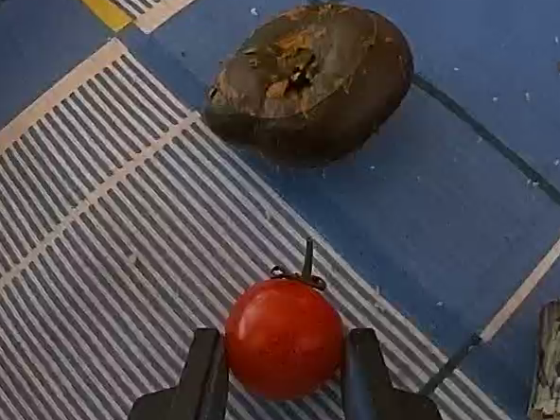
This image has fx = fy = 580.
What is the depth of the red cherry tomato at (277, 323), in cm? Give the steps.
Actual size ≈ 2.6 cm
Endpoints: (262, 281), (305, 396)
Size in the image = √((305 - 262)² + (396 - 281)²) = 123 px
Depth = focal length × actual size / size in the image = 580 × 2.6 / 123 = 12.3 cm
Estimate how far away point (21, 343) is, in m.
0.135
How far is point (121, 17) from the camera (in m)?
0.175
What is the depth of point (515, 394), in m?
0.123
